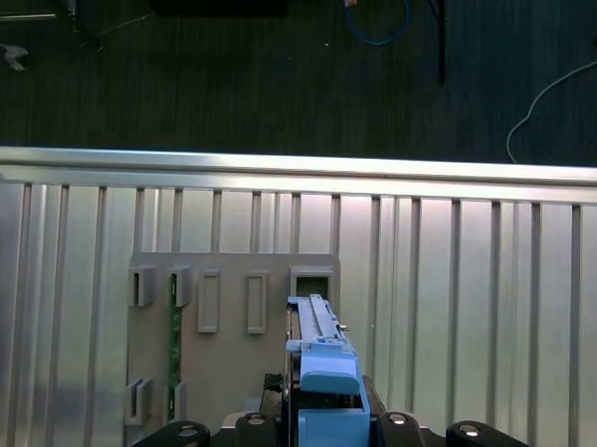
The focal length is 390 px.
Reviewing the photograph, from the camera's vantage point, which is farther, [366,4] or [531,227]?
[366,4]

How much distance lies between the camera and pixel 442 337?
38.9 centimetres

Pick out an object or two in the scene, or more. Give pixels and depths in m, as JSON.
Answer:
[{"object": "grey holder plate", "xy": [235, 279], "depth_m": 0.377}]

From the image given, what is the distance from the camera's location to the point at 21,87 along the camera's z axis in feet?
4.11

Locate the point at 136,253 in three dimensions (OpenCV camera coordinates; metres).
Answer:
(-0.160, 0.030, 0.387)

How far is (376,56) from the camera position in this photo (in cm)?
123.9

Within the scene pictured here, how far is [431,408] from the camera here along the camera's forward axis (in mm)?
387

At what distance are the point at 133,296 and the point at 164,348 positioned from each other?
60 mm

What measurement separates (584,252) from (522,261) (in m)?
0.06

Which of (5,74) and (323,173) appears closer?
(323,173)

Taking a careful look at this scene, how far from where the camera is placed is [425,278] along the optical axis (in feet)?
1.29

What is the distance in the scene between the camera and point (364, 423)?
0.360 ft

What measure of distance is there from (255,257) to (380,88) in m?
1.01

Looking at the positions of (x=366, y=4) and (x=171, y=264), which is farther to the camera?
(x=366, y=4)

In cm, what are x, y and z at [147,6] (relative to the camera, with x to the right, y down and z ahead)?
(-48.9, -70.5, 125.7)

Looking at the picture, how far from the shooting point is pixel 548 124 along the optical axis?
122.7cm

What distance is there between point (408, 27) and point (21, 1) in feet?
4.11

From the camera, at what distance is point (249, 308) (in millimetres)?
373
